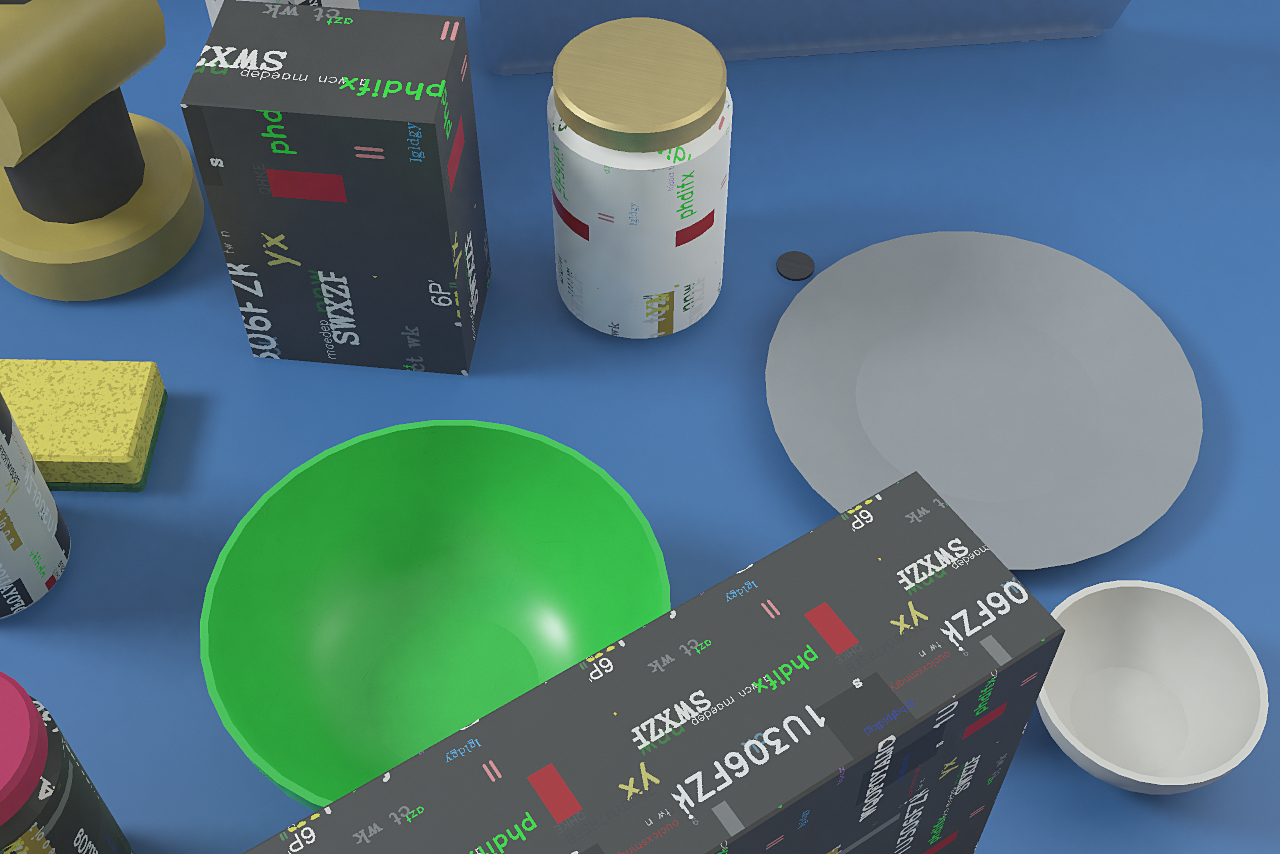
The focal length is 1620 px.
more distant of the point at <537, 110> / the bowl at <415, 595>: point at <537, 110>
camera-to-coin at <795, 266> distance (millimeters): 820
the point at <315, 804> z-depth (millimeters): 568
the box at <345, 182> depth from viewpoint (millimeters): 684
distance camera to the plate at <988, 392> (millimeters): 768
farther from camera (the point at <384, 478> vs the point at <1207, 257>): point at <1207, 257>
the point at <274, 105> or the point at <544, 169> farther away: point at <544, 169>
